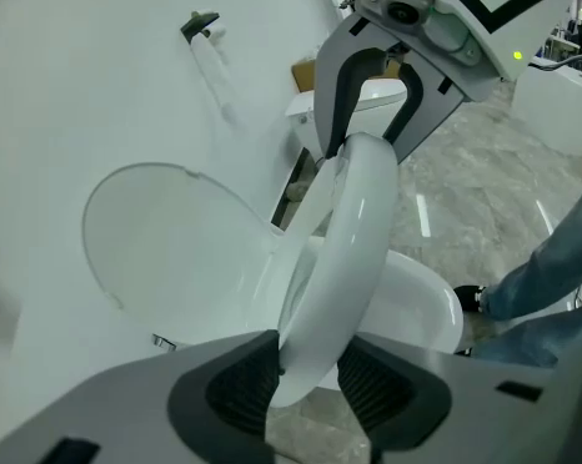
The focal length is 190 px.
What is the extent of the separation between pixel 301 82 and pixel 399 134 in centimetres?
165.2

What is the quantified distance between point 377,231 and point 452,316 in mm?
386

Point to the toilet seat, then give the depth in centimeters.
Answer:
(352,240), 8.0 centimeters

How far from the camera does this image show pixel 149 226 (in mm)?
310

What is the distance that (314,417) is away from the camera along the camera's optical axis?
53.0 cm

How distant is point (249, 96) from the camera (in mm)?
904

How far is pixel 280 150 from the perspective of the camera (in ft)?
3.855

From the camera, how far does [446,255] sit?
0.658 m

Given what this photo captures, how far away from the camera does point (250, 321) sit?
1.409ft

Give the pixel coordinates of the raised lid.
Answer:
(171, 245)

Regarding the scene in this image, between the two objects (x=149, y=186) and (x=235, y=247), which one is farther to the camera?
(x=235, y=247)

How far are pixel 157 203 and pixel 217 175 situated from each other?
0.488 meters

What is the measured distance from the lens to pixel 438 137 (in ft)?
3.477

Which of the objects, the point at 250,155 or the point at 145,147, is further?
the point at 250,155

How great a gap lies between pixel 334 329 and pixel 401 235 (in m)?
0.884

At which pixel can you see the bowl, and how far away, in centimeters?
(424, 301), 34.1 centimeters

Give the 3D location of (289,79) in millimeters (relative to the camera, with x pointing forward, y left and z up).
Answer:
(1234, 33, 1174)

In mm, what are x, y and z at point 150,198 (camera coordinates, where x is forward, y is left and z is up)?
(311, 263, 64)

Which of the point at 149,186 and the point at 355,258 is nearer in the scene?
the point at 355,258

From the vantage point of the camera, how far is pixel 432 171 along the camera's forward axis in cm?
92.9
